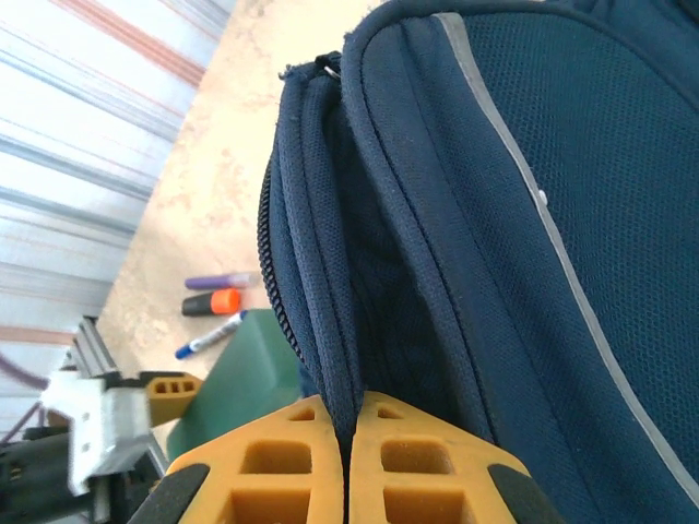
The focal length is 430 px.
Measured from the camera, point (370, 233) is 96 mm away.
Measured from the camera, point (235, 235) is 534 mm away.
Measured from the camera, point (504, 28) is 122 mm away.
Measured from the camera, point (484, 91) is 117 mm away.
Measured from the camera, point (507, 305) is 109 mm away.
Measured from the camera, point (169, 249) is 632 mm away.
